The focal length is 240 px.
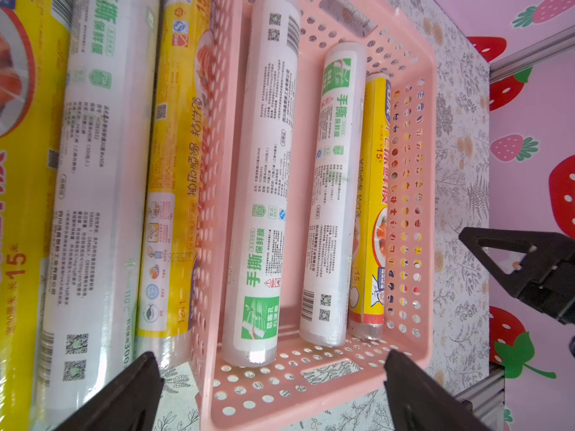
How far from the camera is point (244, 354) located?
188 millimetres

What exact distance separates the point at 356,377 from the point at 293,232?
141mm

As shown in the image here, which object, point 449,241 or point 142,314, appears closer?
point 142,314

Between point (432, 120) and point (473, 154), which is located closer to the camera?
point (432, 120)

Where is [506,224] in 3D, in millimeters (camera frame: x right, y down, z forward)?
(537, 22, 616)

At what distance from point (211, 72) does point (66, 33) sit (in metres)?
0.09

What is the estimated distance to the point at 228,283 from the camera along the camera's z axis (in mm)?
203

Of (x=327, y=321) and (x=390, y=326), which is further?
(x=390, y=326)

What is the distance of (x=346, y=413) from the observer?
30.3 cm

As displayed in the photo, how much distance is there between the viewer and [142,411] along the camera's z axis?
0.08 m

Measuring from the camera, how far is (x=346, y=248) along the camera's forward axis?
253 mm

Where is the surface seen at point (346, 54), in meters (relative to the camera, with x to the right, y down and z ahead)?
(0.064, -0.166, 0.274)

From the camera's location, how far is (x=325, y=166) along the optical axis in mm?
263

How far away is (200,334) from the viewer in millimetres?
158

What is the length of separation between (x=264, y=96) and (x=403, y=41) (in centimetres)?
18.4

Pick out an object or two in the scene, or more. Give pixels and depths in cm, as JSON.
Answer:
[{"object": "basket", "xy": [332, 403], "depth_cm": 18.3}, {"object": "thin yellow roll", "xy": [175, 187], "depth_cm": 16.8}]

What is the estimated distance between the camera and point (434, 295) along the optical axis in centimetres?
43.5

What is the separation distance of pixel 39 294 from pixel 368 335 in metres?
0.29
